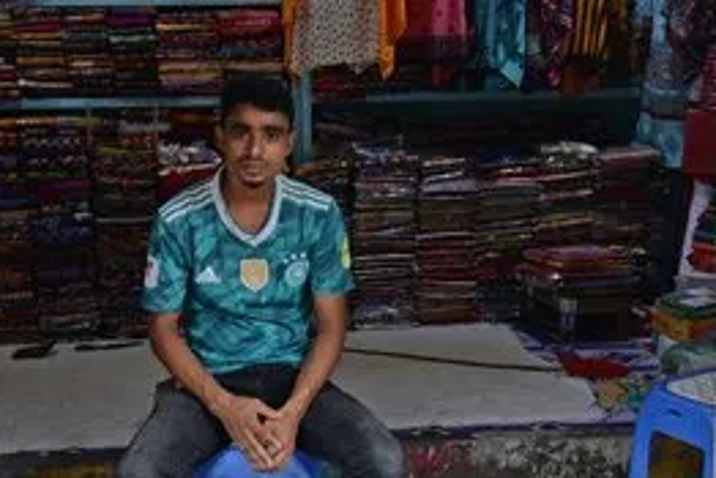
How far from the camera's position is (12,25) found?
5.57 metres

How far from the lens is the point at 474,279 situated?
5.70 meters

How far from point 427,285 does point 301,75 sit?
97 centimetres

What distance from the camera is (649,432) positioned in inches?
146

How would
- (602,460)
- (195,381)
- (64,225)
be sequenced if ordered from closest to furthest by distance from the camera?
1. (195,381)
2. (602,460)
3. (64,225)

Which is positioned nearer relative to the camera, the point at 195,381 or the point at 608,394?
the point at 195,381

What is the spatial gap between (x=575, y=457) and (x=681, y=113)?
1648 millimetres

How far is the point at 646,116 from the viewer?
5.54 meters

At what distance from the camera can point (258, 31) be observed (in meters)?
5.73

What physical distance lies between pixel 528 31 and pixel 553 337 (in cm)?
113

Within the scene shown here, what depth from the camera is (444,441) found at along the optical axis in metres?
4.01

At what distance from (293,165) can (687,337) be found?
1.96m

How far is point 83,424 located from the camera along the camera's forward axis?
13.4ft

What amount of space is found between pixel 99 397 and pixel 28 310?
1.29 metres

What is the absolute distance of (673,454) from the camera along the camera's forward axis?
4.05m

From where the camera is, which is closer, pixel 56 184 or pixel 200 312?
pixel 200 312

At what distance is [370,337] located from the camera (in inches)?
210

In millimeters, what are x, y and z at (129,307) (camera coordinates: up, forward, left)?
(-275, 5610, 920)

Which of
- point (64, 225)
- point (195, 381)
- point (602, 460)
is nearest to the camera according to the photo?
point (195, 381)

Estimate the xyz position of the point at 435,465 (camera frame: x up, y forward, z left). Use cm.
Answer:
(-65, 401, -22)

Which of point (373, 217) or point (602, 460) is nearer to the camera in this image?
point (602, 460)

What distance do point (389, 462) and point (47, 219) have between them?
280 centimetres

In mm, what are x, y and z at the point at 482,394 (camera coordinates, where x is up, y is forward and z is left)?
(-491, 4422, -390)
